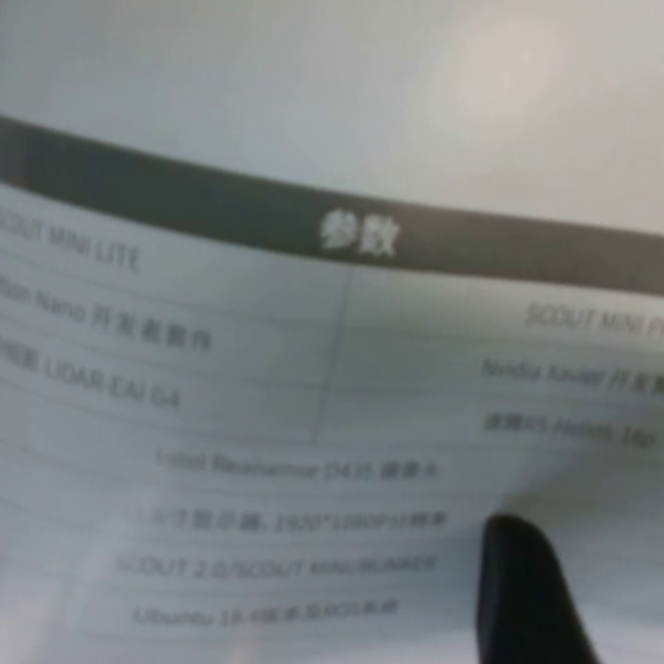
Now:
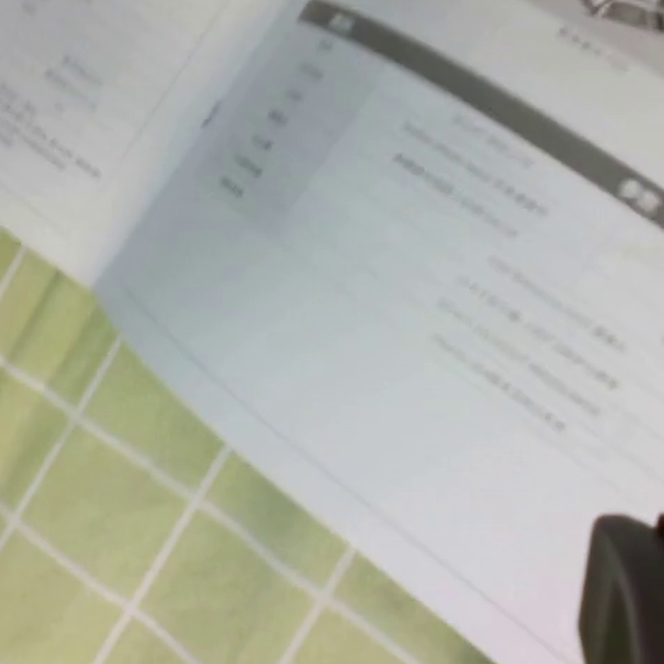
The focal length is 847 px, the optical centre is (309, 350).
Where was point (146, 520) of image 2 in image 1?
out of view
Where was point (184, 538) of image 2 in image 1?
out of view
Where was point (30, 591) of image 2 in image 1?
out of view
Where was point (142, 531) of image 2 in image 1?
out of view
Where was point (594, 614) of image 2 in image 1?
on the gripper
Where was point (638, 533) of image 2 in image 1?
on the gripper
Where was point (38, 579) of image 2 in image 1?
out of view
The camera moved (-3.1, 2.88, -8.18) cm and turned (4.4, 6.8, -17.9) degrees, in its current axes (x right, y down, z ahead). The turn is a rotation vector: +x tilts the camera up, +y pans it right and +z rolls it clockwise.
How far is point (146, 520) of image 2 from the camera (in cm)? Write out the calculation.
Match in image 1: out of view, so can't triangulate
Depth by eye ≈ 25.7 cm
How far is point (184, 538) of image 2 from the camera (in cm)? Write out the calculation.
Match in image 1: out of view, so can't triangulate
Depth by eye ≈ 25.3 cm
